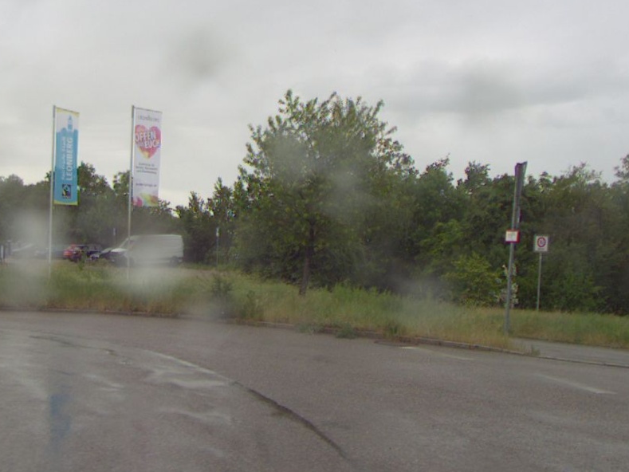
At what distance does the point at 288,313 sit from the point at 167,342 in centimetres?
458

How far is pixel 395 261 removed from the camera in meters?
60.3

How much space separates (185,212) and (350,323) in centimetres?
5107

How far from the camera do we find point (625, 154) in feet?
212

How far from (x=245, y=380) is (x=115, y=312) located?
27.2 ft

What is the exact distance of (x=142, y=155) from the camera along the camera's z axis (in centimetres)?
3341

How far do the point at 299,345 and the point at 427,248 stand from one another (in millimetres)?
41838

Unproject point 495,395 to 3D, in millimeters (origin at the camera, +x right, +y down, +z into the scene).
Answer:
(1855, 1627, 8812)

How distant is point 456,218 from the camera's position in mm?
50591

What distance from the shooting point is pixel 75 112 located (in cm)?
3411

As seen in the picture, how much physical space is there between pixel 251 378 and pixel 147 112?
26.4 meters

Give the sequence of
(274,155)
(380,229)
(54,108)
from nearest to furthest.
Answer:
(274,155), (54,108), (380,229)

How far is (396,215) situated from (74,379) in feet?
149

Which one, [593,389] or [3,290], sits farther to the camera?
[3,290]

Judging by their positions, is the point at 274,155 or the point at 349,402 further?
the point at 274,155

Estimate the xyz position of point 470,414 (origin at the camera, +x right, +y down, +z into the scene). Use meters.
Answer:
(1.42, 1.62, 7.78)

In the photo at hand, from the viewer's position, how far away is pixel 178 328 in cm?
1427

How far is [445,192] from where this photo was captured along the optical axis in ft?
189

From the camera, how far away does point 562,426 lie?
297 inches

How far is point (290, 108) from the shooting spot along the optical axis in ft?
89.1

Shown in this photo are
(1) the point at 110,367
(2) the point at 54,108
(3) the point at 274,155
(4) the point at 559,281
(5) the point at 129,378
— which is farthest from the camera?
(4) the point at 559,281

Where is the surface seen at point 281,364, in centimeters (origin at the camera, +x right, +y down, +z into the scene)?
(-44, 160, 1028)

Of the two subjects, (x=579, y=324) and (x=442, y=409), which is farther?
(x=579, y=324)
